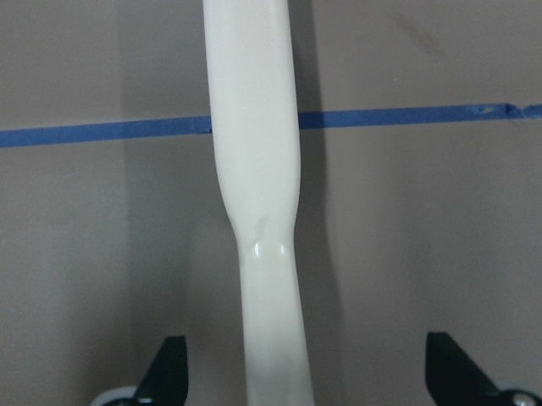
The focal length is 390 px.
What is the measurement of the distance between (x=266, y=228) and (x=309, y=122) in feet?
0.28

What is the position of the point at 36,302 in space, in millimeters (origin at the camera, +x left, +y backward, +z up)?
(127, -210, -53)

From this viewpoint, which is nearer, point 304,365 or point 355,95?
point 304,365

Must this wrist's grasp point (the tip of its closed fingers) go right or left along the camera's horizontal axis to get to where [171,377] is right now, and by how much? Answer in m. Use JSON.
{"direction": "left", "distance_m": 0.045}

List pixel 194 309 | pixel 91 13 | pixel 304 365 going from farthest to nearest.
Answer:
pixel 91 13 → pixel 194 309 → pixel 304 365

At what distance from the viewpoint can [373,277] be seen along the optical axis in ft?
0.71

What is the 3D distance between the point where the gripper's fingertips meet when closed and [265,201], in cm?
6.1

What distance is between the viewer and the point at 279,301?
0.17 m

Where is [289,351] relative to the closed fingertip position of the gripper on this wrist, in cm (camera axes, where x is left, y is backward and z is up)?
(0.6, -0.4, -0.4)

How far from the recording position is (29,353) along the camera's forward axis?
0.21 m

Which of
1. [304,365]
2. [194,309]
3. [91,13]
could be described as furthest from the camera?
[91,13]

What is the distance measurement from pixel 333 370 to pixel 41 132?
0.21 m

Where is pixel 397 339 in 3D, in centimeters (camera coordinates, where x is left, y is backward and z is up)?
(-6.7, -21.2, -7.3)

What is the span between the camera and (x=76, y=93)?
22.6cm

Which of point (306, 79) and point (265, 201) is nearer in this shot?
point (265, 201)

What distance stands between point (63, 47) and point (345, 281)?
0.21m

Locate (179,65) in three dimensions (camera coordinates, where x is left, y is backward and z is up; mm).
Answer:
(55, -230, 81)

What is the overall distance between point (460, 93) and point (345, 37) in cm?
7.5

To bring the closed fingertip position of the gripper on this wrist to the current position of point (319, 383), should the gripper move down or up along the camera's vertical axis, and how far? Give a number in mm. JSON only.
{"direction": "down", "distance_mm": 38}

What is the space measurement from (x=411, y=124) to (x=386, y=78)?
3.1 centimetres

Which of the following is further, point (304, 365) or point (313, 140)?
point (313, 140)

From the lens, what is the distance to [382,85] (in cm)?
23.2

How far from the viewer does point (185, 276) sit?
214 millimetres

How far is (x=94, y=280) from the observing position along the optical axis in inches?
8.37

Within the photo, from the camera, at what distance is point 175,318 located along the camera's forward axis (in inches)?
8.30

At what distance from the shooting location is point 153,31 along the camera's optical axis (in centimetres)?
23.2

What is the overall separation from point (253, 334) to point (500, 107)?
19.4cm
